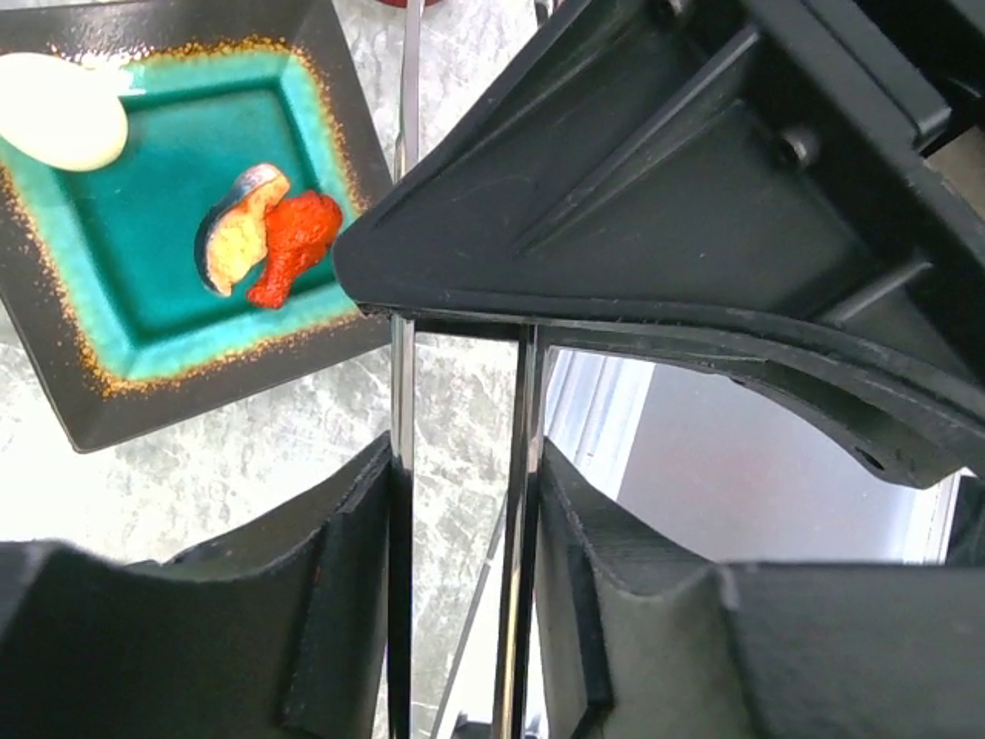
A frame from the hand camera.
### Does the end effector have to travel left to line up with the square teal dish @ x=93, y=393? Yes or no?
Yes.

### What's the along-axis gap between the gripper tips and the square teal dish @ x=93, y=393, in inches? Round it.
4

